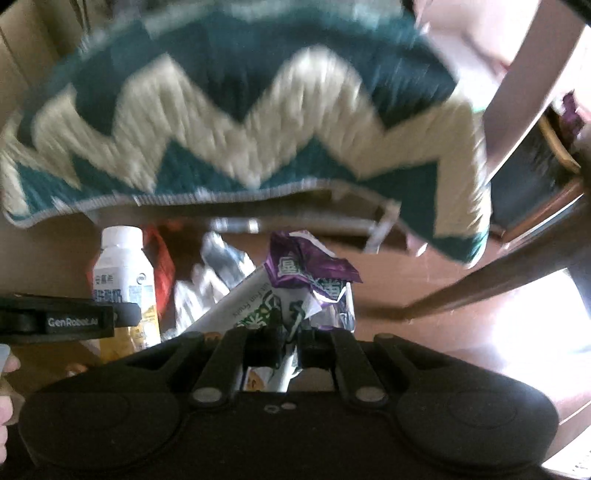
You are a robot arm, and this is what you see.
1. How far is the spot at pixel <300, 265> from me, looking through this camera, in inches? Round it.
About 5 in
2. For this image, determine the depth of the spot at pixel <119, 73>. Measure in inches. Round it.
About 8 in
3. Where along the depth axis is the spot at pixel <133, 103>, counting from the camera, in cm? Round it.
About 21 cm
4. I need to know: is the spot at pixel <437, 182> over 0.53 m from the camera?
Nope
